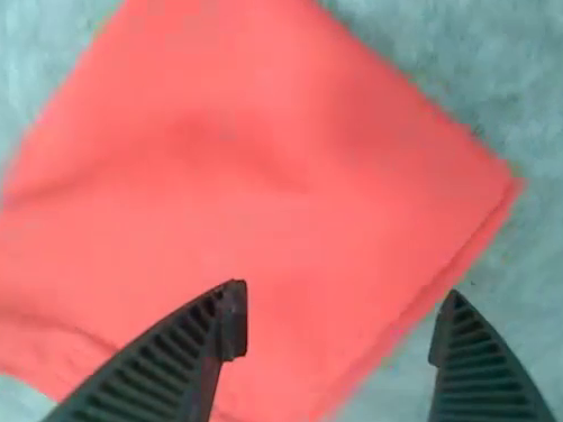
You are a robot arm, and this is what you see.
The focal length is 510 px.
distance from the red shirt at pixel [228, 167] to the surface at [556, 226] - 0.130 m.
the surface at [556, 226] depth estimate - 0.198 m.
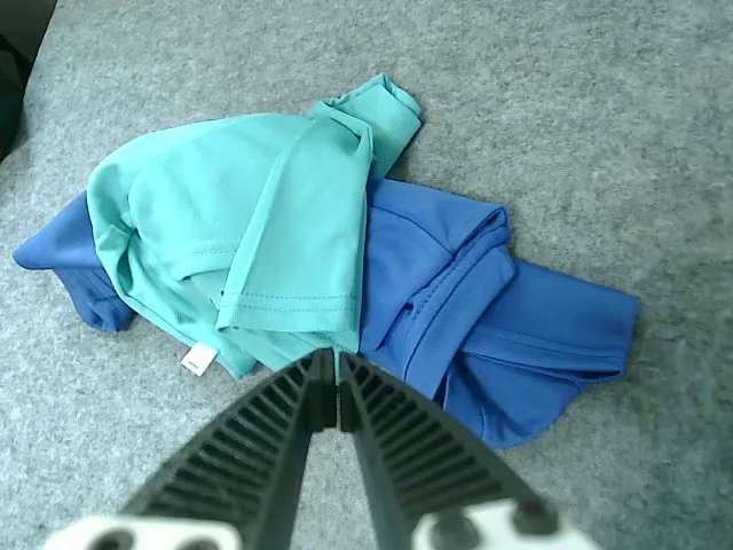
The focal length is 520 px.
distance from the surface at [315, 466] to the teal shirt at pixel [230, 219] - 0.138 m.
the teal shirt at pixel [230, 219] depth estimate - 0.276 m.
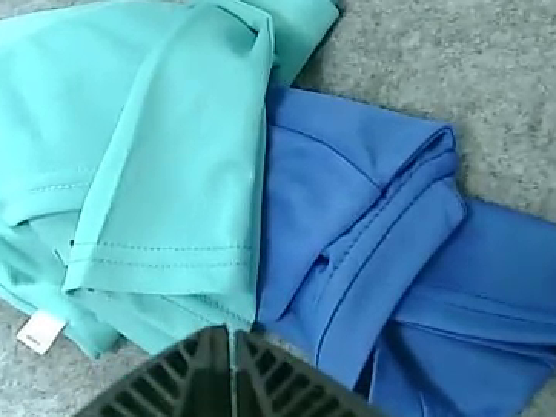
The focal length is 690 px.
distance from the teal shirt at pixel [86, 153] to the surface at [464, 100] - 0.152 m.
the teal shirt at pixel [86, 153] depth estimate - 0.272 m.
